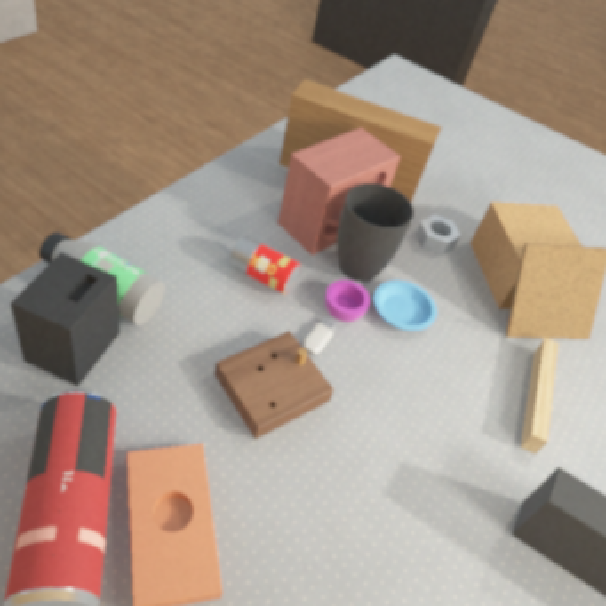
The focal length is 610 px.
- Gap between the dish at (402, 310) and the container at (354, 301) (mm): 7
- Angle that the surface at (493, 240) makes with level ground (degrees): 90
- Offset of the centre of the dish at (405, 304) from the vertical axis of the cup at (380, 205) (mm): 67
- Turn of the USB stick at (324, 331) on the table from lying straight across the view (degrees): 60
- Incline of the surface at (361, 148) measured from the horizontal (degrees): 0
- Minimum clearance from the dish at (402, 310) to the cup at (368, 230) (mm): 11
